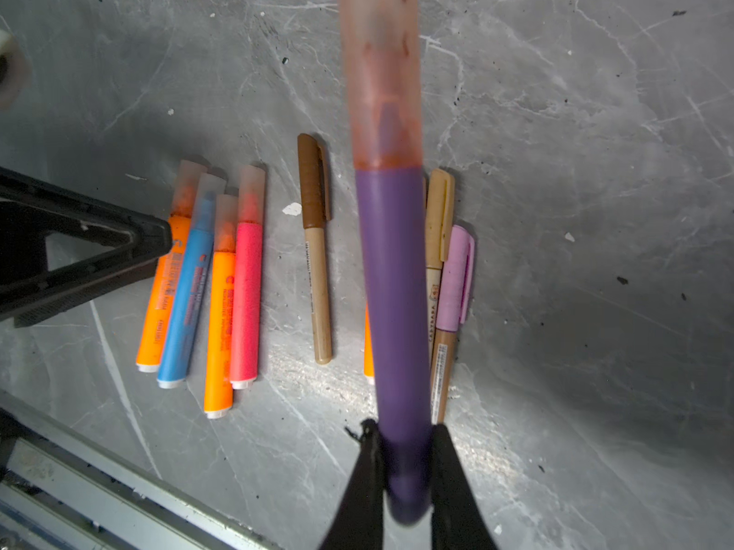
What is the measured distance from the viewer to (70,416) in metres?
0.244

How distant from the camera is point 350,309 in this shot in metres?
0.200

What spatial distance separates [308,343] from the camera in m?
0.205

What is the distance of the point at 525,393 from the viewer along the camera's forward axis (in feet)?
0.569

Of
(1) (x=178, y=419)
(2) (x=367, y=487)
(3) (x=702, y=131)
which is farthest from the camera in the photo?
(1) (x=178, y=419)

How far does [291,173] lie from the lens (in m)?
0.213

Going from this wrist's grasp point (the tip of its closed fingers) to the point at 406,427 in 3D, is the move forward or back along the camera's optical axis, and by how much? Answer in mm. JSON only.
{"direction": "back", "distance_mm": 21}

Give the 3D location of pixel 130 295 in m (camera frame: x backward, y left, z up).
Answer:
(-0.237, 0.165, -0.013)

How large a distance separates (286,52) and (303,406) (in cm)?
22.4

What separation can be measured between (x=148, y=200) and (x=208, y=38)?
0.117 m

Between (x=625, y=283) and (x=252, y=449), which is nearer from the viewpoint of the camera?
(x=625, y=283)

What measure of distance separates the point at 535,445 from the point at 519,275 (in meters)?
0.092

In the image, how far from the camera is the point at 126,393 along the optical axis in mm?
234

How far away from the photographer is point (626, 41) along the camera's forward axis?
0.168m

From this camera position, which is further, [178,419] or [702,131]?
[178,419]

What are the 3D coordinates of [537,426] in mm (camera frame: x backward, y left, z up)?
(-171, -100, -82)

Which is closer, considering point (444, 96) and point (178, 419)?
point (444, 96)

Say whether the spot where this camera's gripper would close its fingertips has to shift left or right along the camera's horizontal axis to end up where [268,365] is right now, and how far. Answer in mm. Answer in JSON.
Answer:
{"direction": "left", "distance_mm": 74}

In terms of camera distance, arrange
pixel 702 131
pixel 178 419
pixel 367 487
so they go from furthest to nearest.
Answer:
pixel 178 419, pixel 702 131, pixel 367 487

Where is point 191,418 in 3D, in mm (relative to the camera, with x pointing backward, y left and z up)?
(-222, 115, -89)

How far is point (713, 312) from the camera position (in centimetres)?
15.2

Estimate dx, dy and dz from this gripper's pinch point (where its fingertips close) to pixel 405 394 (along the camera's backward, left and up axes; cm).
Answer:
(2.3, 0.1, 2.2)

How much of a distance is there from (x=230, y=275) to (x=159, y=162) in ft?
0.332

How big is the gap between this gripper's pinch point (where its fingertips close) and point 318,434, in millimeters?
121

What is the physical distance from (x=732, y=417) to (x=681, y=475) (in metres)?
0.040

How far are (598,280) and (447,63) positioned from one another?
156 mm

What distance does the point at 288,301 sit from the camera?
0.210 metres
